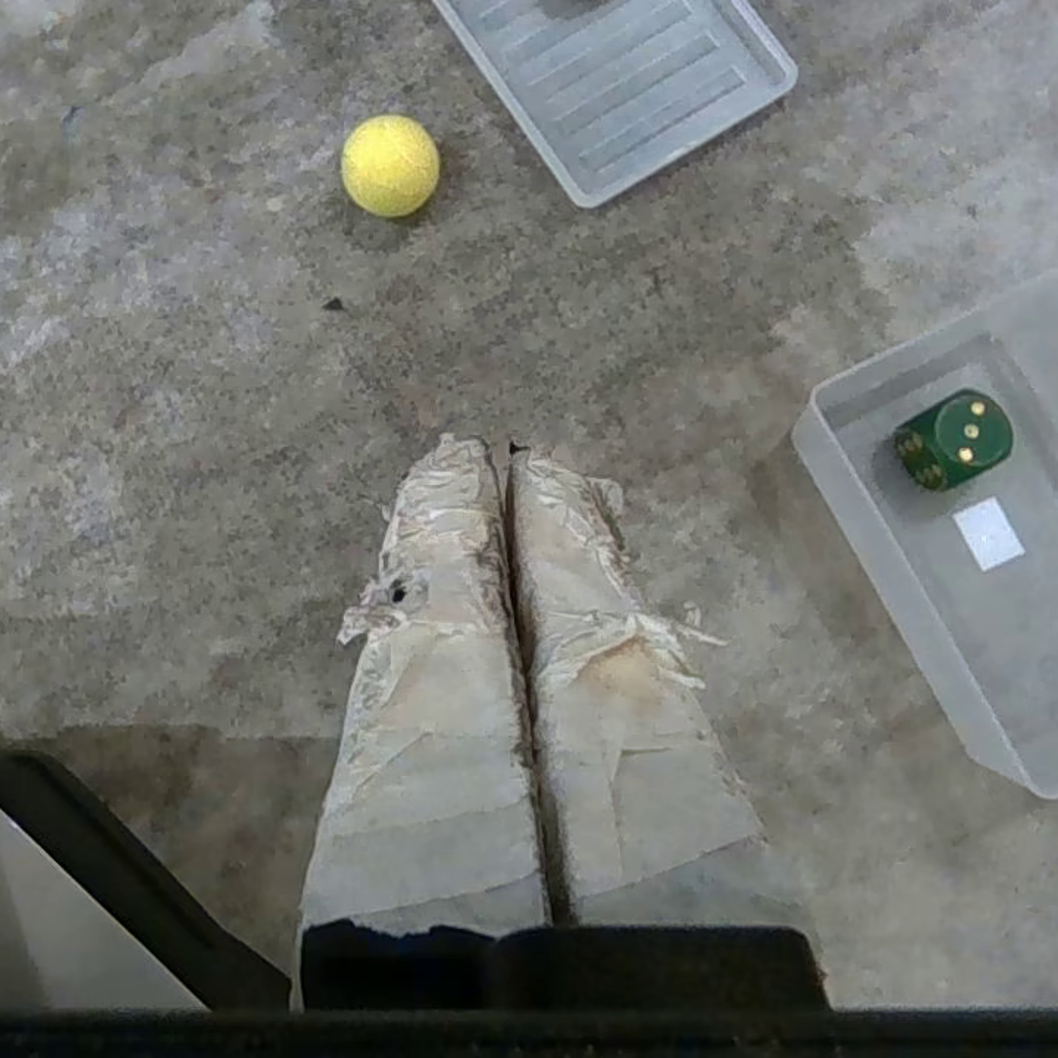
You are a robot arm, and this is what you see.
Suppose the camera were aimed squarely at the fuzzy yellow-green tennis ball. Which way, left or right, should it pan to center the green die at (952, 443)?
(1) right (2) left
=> (1)
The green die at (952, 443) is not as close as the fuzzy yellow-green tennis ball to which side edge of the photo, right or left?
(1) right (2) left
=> (2)
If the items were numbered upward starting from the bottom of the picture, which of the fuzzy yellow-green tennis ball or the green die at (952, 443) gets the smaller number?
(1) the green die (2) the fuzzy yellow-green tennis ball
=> (1)
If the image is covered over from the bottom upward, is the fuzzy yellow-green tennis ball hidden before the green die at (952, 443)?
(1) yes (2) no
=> (2)
